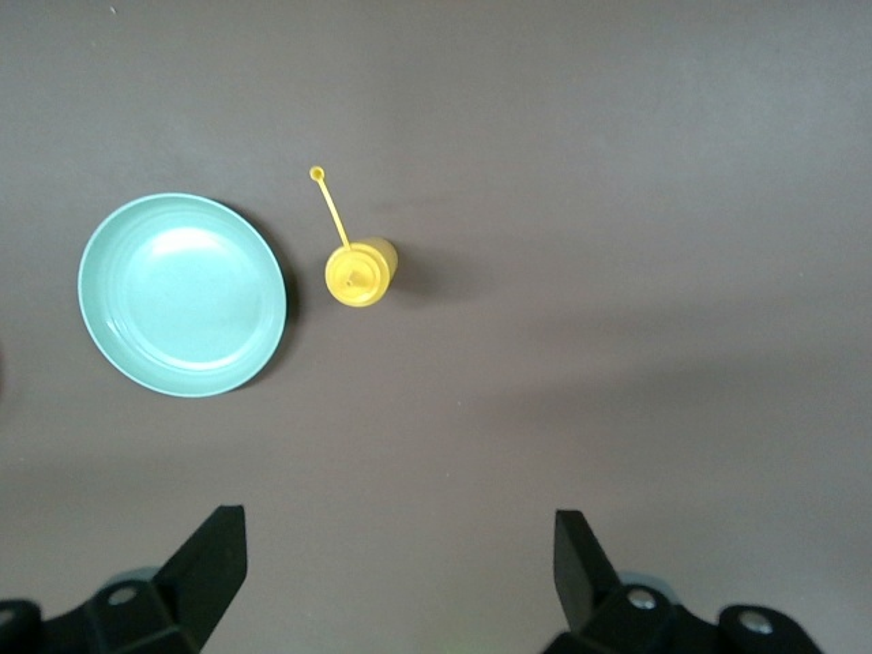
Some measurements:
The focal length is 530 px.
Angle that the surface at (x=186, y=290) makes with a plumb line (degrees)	89°
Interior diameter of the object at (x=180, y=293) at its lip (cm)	18.7 cm
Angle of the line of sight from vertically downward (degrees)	11°
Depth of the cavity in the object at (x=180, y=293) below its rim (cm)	2.1 cm
